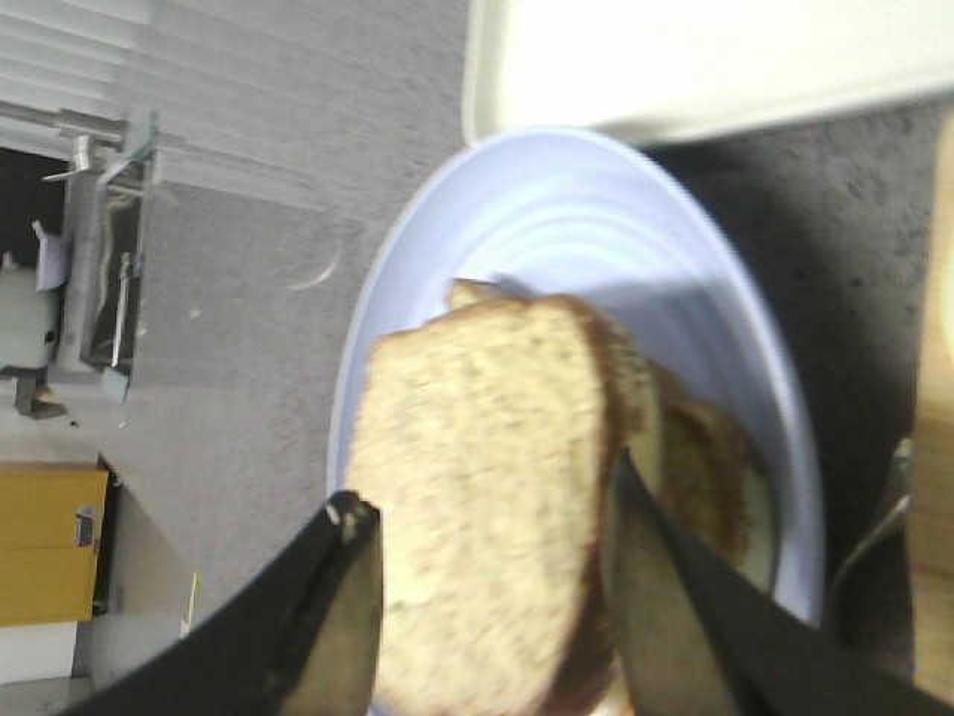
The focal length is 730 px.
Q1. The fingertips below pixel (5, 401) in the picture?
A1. Yes.

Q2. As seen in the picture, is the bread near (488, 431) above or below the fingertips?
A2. Above.

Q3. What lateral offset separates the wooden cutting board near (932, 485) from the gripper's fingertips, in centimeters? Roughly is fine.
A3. 8 cm right.

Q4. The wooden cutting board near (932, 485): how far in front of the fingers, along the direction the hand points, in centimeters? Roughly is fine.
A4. 2 cm.

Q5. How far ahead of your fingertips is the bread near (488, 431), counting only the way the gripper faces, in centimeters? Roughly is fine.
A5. 6 cm.

